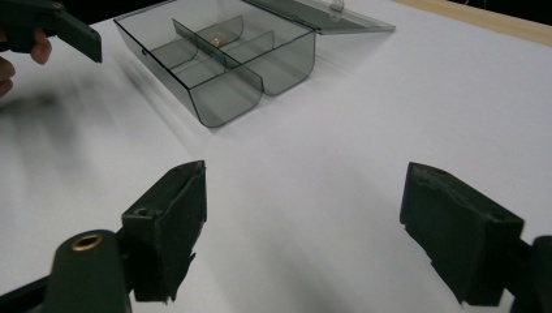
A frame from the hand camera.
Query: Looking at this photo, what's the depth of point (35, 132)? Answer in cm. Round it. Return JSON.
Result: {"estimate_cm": 26}
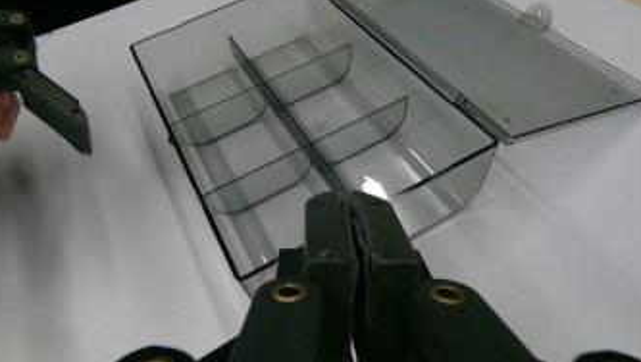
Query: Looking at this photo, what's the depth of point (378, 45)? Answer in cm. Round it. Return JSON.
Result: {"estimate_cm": 23}
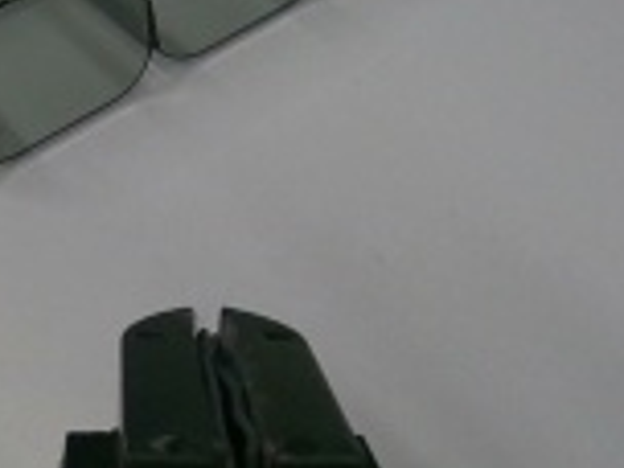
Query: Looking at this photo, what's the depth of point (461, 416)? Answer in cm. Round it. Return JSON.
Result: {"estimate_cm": 18}
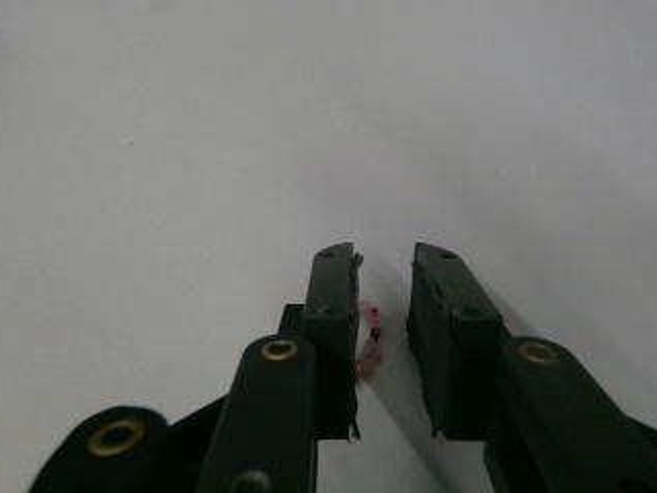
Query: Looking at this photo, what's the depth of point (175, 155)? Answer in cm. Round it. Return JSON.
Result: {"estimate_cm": 16}
